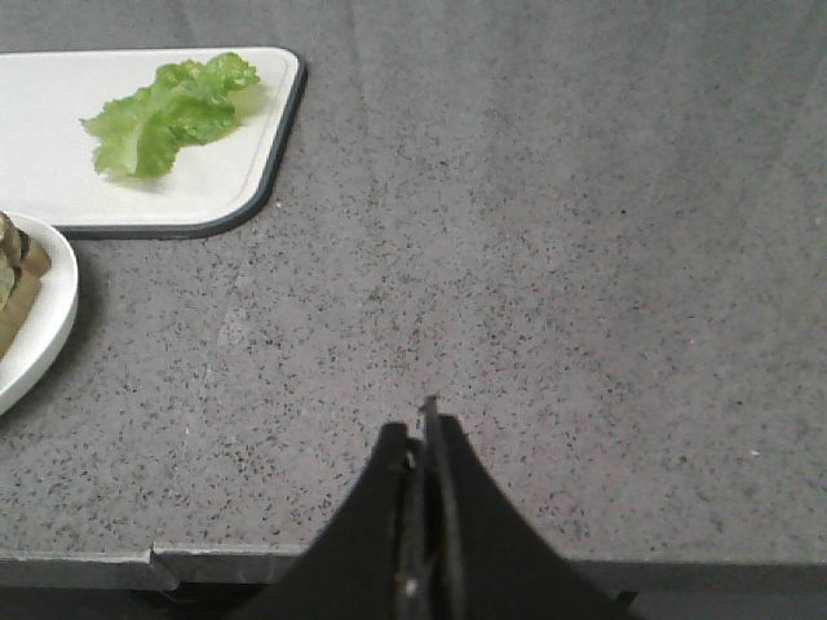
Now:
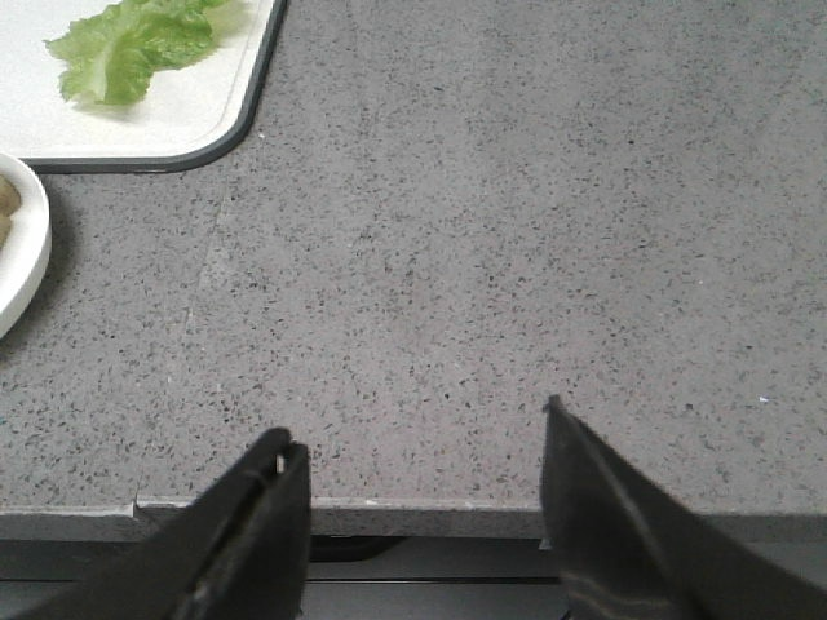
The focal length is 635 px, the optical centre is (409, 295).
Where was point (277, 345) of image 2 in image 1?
[289, 399]
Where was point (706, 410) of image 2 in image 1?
[699, 462]
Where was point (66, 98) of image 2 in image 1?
[98, 171]
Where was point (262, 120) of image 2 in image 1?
[280, 191]
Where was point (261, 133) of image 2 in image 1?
[279, 203]
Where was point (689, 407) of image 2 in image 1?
[683, 460]
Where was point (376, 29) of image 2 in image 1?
[386, 109]
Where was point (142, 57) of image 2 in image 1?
[170, 134]
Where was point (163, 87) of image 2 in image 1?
[188, 161]
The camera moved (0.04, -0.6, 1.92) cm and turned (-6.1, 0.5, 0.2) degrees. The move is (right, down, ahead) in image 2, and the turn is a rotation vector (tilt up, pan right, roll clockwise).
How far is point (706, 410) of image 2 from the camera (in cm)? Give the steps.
Same point in image 1: (699, 462)
Lens distortion: small
With the camera's turn undone = (699, 462) rotated by (6.1, -0.5, -0.2) degrees = (687, 390)
Shift in y = 390 - 410 = -20 px
Pixels from centre = 390 - 295 = 95 px
Depth = (focal length · move down - pixels from centre · move ahead) / shift = (635 · (-0.6) - 95 · 1.92) / (-20) = (-381 - 182.4) / (-20) = -563.4 / (-20) = 28.2 cm
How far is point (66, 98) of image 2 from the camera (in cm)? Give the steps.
Same point in image 1: (98, 171)
Lens distortion: small
With the camera's turn undone = (98, 171) rotated by (6.1, -0.5, -0.2) degrees = (82, 99)
Shift in x = 82 - 66 = 16 px
Pixels from centre = 82 - 409 = -327 px
Depth = (focal length · move right - pixels from centre · move ahead) / shift = (635 · 0.04 - (-327) · 1.92) / 16 = (25.4 - (-627.84)) / 16 = 653.24 / 16 = 40.8 cm
